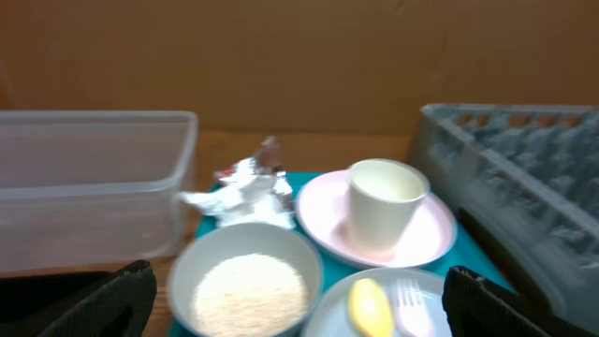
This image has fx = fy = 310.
Of the two, point (565, 212) and point (158, 43), the one nearest the camera is point (565, 212).
Of the two, point (69, 209) and point (408, 234), the one nearest the camera is point (69, 209).
Of the two, point (250, 173) and point (251, 252), the one nearest the camera is point (251, 252).
